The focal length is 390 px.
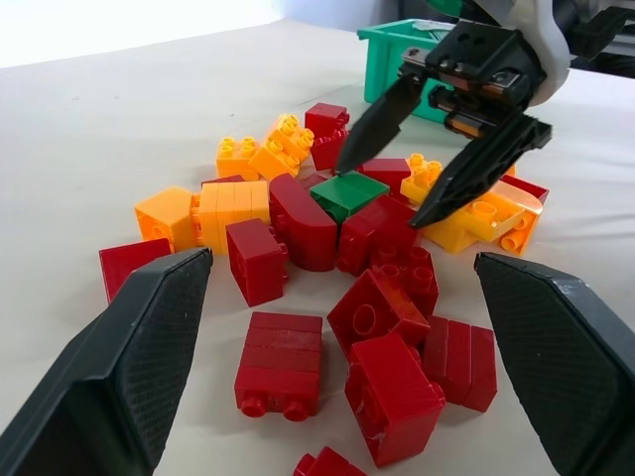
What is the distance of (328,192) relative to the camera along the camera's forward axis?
0.759 feet

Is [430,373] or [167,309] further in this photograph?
[430,373]

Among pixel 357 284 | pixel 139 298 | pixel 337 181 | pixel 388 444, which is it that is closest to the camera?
pixel 139 298

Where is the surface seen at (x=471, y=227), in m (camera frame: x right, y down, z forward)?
(0.088, -0.007, 0.223)

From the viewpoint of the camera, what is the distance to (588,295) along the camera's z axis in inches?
2.84

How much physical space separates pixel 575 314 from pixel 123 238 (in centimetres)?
23.9

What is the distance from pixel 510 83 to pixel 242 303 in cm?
16.7

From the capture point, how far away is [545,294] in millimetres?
73

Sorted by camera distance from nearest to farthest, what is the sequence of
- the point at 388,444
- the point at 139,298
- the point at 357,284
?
1. the point at 139,298
2. the point at 388,444
3. the point at 357,284

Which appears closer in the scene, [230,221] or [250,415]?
[250,415]

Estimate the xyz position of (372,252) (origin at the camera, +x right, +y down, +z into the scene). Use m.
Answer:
(0.029, 0.007, 0.209)

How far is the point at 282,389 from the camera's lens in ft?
0.467

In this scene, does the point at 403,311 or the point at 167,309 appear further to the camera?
the point at 403,311

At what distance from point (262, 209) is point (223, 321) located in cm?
6.5

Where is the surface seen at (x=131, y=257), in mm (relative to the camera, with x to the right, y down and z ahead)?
(-91, 9, 190)

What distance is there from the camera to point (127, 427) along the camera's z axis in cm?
6.1

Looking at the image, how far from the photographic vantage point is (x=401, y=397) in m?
0.129

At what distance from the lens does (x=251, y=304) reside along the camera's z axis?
0.199m

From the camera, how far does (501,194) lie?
9.12 inches

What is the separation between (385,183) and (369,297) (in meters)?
0.111

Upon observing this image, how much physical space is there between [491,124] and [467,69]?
0.032 meters

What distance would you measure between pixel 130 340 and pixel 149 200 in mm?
176

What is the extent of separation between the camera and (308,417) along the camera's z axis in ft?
0.504
